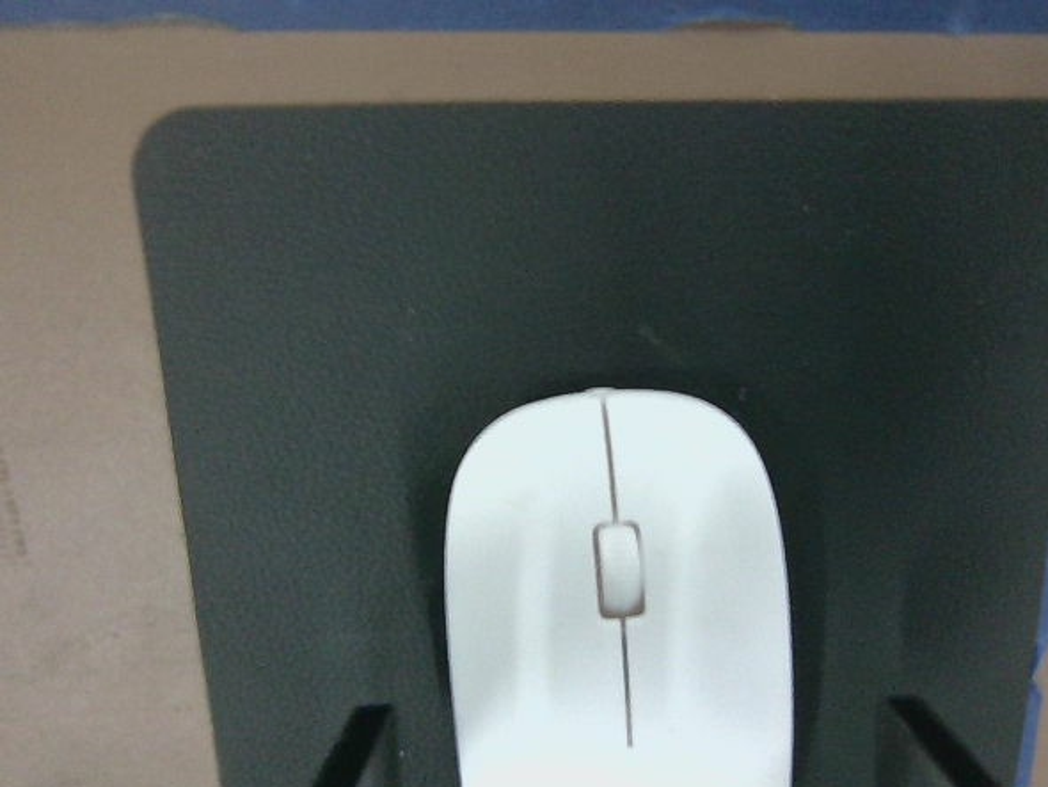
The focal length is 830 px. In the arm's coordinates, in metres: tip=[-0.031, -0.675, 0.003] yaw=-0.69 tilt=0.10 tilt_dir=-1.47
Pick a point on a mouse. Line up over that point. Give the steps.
Mouse: pixel (617, 596)
Spot straight below the gripper: (632, 723)
Error right in the picture: about -0.005 m
Error up in the picture: about 0.034 m
Picture right, in the arm's axes = (cos(yaw), sin(yaw)) = (cos(-0.69), sin(-0.69)) = (0.771, -0.637)
Picture up, in the arm's axes = (-sin(yaw), cos(yaw)) = (0.637, 0.771)
Move = error right * picture right + error up * picture up = -0.005 * (0.771, -0.637) + 0.034 * (0.637, 0.771) = (0.018, 0.029) m
New position = tip + move = (-0.031, -0.675) + (0.018, 0.029) = (-0.013, -0.646) m
Length of the move = sqrt(0.018^2 + 0.029^2) = 0.034 m
Lined up before the move (within 0.02 m)? 0.034 >= 0.02, so no
